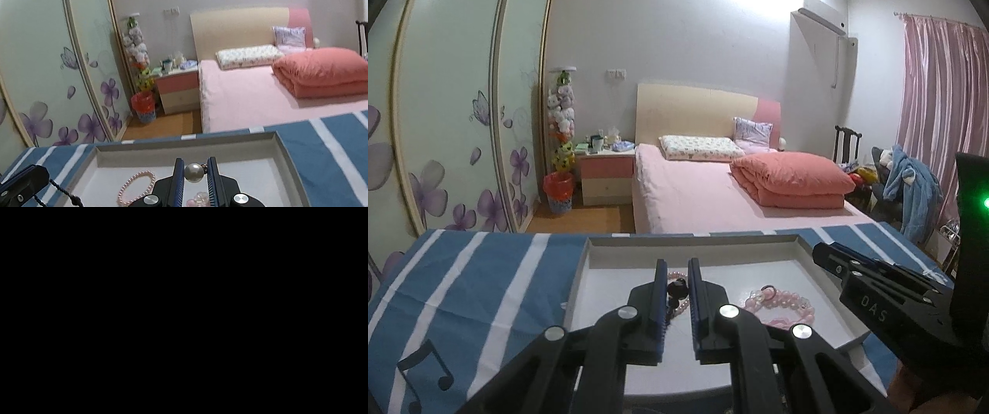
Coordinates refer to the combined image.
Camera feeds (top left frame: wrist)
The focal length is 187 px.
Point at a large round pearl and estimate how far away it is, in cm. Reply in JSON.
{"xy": [193, 173], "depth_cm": 11.9}
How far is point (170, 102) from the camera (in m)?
2.019
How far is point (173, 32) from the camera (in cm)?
198.4
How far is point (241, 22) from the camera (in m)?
1.852
